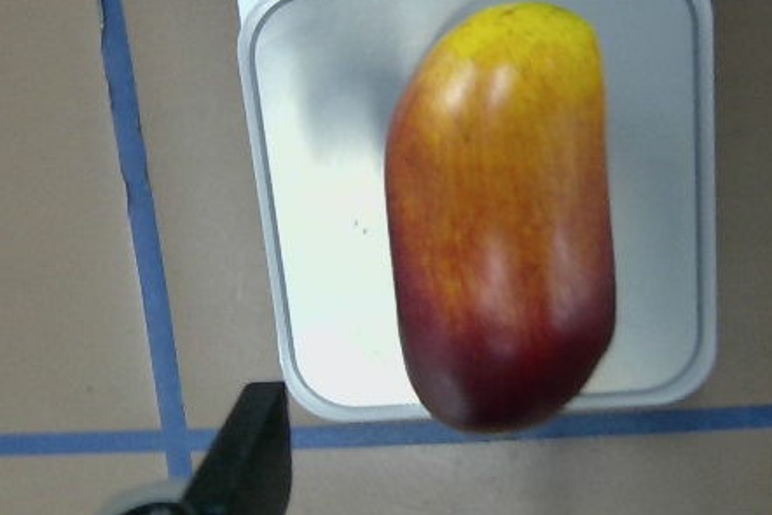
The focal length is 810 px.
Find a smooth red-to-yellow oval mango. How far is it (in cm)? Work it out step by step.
Pixel: (472, 198)
Edges: (488, 9), (511, 429)
Size in the image = √((511 − 488)² + (429 − 9)²) = 421 px
Physical size ≈ 10.9 cm
Depth = focal length × physical size / size in the image = 810 × 10.9 / 421 = 21.0 cm
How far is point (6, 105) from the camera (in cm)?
28.4
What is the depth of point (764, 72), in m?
0.279
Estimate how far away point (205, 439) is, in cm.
31.1
